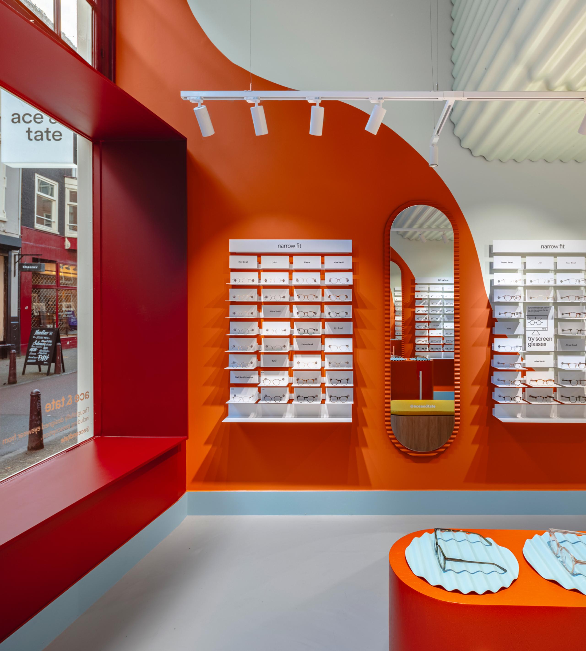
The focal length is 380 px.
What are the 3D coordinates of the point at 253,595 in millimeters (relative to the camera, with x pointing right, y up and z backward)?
(-237, -1609, -2266)

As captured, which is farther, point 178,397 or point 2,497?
point 178,397

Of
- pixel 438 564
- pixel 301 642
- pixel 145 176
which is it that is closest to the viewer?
pixel 438 564

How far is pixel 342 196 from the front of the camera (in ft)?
10.6

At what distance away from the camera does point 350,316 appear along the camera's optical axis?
10.4 feet

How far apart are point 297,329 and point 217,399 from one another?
903mm

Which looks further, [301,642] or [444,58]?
[444,58]

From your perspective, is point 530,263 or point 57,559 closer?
point 57,559

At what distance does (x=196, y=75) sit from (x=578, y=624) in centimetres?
411

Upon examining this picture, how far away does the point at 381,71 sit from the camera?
3.22 metres

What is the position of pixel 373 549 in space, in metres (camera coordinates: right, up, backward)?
(0.57, -1.59, -2.71)

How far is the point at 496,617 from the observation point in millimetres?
1426

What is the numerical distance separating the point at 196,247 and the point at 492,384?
2.78 m

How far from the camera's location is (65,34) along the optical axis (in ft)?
9.04

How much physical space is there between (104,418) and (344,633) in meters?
2.27

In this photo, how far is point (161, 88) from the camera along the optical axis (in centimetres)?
320

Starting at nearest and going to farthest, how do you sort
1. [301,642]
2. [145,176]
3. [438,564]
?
[438,564] → [301,642] → [145,176]

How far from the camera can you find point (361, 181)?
127 inches

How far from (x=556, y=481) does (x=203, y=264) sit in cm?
354

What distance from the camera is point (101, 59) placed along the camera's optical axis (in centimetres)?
309

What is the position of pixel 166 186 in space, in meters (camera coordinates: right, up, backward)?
(-1.03, 1.13, -3.10)

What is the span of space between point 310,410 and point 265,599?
1311 millimetres

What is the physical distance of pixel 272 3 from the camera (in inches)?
125
